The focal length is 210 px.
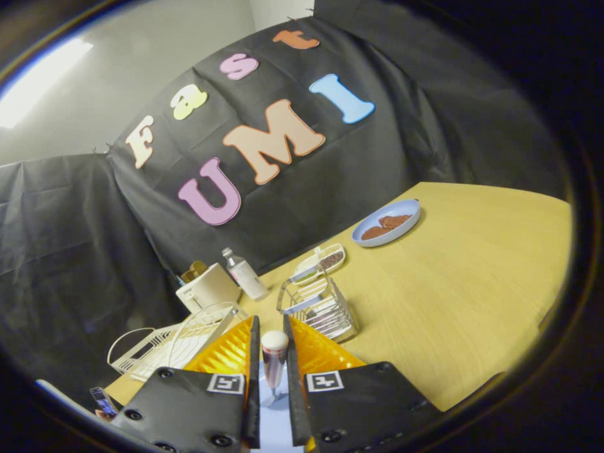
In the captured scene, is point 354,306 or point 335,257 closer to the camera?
point 354,306

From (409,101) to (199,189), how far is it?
3.657 feet

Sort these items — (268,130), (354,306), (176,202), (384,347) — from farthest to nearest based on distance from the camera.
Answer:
1. (176,202)
2. (268,130)
3. (354,306)
4. (384,347)

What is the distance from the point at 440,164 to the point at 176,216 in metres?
1.324

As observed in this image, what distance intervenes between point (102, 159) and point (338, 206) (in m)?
1.630

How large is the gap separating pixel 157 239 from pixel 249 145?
2.669 feet

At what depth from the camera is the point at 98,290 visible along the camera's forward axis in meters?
0.549

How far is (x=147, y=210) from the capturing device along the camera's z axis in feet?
3.240

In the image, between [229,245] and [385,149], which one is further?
[229,245]

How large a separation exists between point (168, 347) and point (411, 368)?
0.634 metres

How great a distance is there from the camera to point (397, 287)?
29.5 cm

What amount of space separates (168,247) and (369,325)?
116.5 centimetres

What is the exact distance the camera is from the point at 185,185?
95.7 cm

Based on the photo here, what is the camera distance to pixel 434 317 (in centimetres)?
18.9

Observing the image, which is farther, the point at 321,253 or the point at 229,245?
the point at 229,245

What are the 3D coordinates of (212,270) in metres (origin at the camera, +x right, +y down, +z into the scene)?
(-0.299, 0.169, 0.646)

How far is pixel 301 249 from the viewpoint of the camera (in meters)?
0.964

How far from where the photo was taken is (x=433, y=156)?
0.694 meters

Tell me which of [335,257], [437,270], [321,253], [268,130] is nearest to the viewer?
[437,270]

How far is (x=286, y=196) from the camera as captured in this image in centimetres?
90.9

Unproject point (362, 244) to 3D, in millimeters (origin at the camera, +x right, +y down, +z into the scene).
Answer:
(150, 49, 498)

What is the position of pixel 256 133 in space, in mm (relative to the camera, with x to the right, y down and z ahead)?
(-191, -489, 852)

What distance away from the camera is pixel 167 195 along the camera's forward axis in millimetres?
980
